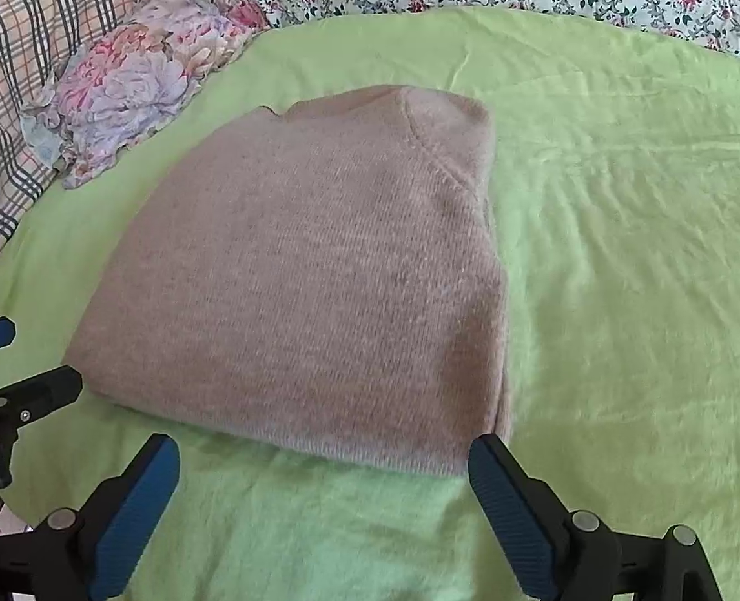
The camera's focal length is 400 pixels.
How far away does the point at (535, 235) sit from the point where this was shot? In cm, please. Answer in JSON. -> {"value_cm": 23.8}
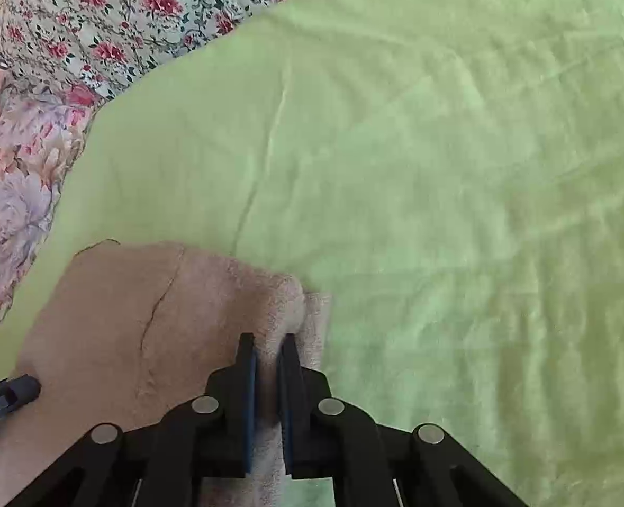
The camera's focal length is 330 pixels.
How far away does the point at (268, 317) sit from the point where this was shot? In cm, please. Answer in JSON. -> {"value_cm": 12.0}
